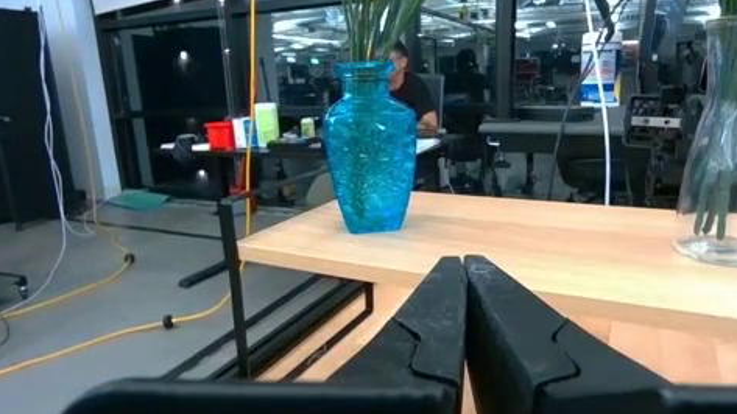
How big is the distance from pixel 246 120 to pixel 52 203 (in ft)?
7.501

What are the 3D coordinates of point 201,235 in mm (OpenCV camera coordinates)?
(-1217, 209, 3790)

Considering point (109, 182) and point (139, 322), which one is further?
point (109, 182)

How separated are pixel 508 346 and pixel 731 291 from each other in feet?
0.848

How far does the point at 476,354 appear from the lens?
0.287 feet

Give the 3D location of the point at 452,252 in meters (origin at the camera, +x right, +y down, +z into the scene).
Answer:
(0.058, 0.031, 0.343)

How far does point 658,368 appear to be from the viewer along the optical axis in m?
0.441

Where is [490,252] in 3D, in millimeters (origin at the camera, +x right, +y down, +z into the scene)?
(83, 31, 339)

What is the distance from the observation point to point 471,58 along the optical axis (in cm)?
337.4

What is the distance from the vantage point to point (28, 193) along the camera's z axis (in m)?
3.732

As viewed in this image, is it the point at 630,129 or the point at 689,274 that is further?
the point at 630,129

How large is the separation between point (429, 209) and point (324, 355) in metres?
0.183

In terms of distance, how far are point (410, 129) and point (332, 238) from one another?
0.101m

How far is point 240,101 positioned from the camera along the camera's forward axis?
3918mm

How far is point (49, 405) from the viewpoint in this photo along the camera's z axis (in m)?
1.893

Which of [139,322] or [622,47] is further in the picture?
[139,322]

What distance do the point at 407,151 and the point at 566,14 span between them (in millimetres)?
2520

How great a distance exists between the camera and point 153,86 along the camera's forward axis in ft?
14.165

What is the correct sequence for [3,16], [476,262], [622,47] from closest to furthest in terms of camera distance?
[476,262] → [622,47] → [3,16]

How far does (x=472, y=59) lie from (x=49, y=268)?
3043 mm

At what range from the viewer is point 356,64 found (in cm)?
36.4

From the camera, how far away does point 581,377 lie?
0.187 ft

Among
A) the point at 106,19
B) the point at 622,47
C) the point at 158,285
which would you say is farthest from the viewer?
the point at 106,19
